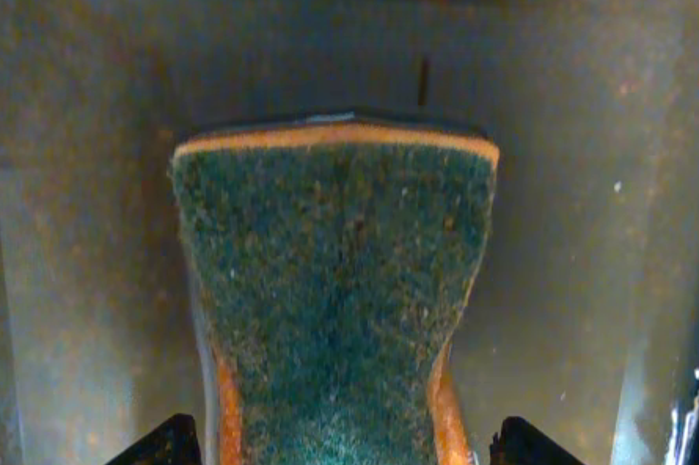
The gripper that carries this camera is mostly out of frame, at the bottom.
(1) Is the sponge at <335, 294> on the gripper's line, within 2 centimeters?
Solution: No
